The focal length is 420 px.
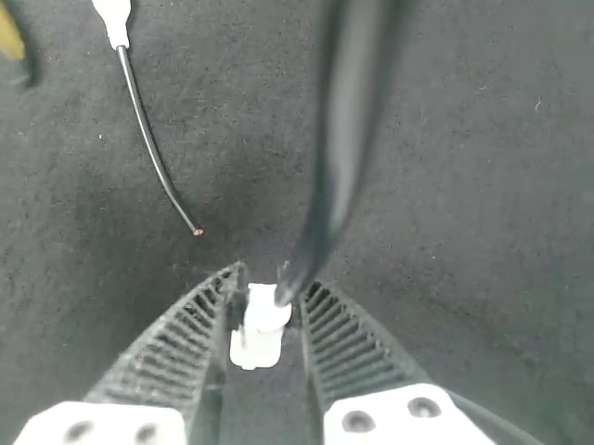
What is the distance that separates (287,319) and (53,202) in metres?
0.164

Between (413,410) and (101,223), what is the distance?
18.4cm

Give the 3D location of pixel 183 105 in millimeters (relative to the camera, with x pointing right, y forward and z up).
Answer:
(-59, 231, 61)

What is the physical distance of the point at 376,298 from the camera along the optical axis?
8.13 inches

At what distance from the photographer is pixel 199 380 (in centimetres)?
8.5

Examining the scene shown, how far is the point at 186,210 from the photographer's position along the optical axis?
0.698 ft

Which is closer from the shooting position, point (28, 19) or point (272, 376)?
point (272, 376)

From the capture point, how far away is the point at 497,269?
0.211 meters

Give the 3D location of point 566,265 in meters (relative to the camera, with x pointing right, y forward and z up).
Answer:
(0.137, 0.211, -0.024)

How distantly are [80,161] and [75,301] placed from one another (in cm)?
7.3

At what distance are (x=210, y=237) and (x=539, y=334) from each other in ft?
0.548

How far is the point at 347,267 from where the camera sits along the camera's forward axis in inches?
8.28

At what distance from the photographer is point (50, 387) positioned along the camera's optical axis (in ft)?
0.641

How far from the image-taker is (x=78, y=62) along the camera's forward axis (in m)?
0.237

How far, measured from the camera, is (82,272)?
0.209m

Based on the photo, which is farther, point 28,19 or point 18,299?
point 28,19

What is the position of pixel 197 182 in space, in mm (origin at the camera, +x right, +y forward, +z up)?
(-49, 220, 18)

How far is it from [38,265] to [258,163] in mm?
120

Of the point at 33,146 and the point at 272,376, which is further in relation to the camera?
the point at 33,146

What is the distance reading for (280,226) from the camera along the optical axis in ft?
0.705
